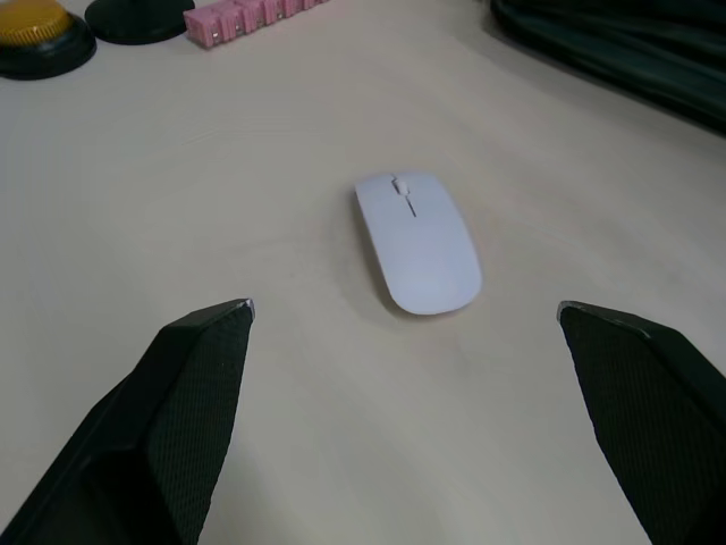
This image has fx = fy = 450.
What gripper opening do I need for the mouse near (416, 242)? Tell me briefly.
About 5.7 cm.

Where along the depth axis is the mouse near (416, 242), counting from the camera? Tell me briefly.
Maybe 26.0 cm.

